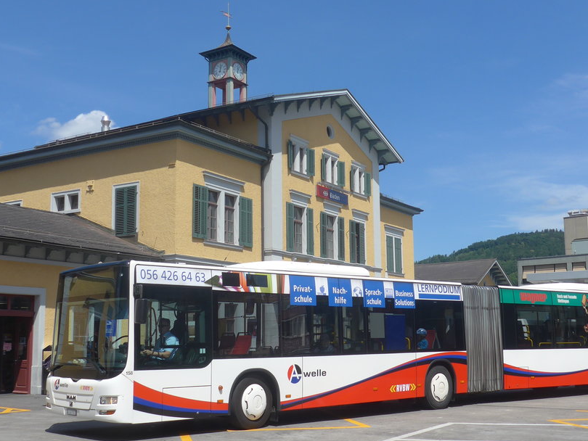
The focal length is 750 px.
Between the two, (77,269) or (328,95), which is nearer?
(77,269)

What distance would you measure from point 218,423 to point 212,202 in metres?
12.6

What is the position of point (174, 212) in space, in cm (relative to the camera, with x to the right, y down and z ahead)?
(-378, -26, 2378)

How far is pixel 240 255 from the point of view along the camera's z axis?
26.8 meters

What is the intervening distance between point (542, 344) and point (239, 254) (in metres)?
11.6

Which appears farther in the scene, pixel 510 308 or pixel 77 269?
pixel 510 308

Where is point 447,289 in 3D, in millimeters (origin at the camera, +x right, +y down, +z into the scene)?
(3557, 1589, 17267)

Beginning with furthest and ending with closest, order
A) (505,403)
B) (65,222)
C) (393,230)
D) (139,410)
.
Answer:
(393,230)
(65,222)
(505,403)
(139,410)

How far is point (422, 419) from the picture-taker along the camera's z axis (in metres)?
14.5

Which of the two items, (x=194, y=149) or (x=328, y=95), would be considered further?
(x=328, y=95)

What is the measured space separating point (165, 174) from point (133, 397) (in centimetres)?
1351

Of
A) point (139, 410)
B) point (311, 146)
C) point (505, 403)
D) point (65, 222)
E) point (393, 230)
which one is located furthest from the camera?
point (393, 230)

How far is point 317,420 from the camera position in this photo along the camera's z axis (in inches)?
579

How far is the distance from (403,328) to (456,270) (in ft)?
118

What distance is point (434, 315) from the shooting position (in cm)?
1676

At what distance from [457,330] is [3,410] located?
1018 centimetres

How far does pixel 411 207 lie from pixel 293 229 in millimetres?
12278

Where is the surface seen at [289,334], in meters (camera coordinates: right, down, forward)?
(-0.09, 2.13, 13.92)

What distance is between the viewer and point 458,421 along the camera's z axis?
550 inches

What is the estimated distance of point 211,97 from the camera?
1388 inches

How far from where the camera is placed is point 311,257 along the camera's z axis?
1160 inches

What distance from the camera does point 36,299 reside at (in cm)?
2031

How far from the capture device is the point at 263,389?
1334cm
